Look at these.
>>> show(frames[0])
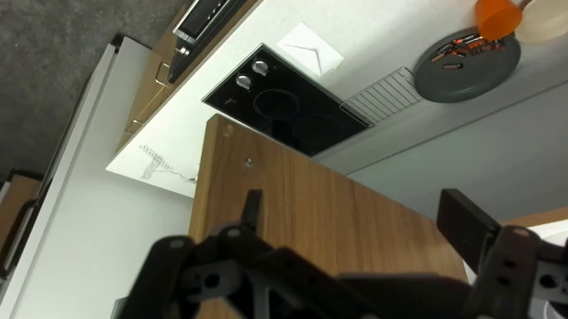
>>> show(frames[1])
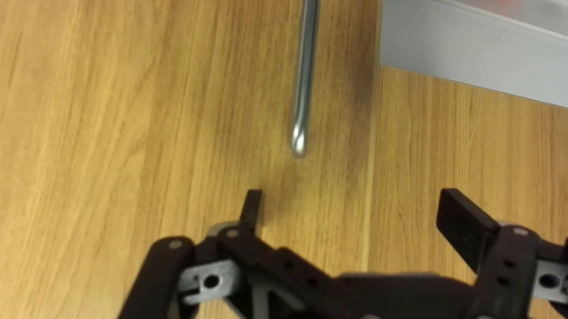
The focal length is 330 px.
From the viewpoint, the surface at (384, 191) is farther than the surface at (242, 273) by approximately 237 mm.
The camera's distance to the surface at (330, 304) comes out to 75 mm.
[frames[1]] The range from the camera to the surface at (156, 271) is 95 mm.
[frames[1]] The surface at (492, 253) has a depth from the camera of 96 mm.
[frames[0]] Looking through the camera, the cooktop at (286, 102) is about 1016 mm away.
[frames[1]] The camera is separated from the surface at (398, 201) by 345 mm.
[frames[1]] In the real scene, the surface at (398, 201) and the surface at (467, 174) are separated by 98 mm, point to point.
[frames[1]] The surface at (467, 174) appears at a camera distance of 375 mm.
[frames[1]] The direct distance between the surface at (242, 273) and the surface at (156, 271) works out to 26 mm.
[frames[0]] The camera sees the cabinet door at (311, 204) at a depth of 316 mm.
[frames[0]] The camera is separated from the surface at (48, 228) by 1262 mm.
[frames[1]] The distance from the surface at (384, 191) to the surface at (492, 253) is 249 mm.
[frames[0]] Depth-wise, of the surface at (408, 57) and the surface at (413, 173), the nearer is the surface at (408, 57).
